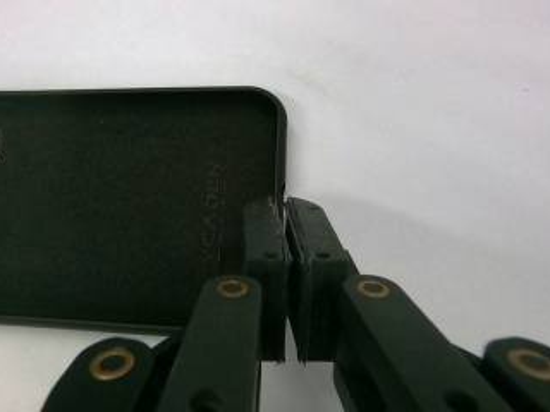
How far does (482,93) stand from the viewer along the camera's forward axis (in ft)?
0.416

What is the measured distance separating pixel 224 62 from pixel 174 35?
0.081ft

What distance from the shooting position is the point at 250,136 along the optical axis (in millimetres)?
125

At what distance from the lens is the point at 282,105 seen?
0.413 feet

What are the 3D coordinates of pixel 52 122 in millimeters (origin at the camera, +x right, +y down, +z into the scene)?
(-82, -31, 131)

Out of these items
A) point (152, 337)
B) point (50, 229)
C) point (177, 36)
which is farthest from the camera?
point (177, 36)

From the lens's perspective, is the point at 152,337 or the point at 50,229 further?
the point at 50,229

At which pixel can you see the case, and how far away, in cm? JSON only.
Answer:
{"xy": [79, 206], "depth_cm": 12.1}

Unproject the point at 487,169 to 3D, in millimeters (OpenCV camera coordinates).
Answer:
(65, -11, 120)

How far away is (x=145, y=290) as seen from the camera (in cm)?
10.2

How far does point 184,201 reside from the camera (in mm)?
120

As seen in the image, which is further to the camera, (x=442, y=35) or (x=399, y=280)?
(x=442, y=35)

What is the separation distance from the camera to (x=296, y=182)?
0.122m

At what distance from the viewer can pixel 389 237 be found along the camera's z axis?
0.379 feet

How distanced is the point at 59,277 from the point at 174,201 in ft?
0.144

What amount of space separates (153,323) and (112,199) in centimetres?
4.7

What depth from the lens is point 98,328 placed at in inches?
3.96

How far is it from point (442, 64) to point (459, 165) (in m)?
0.037
